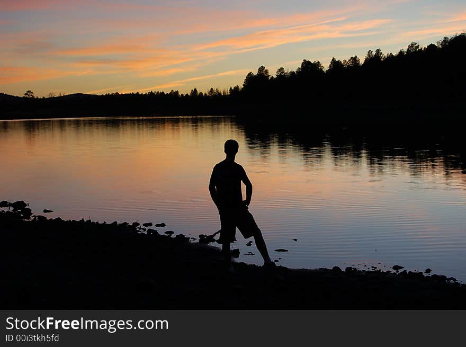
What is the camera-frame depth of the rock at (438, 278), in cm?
1260.9
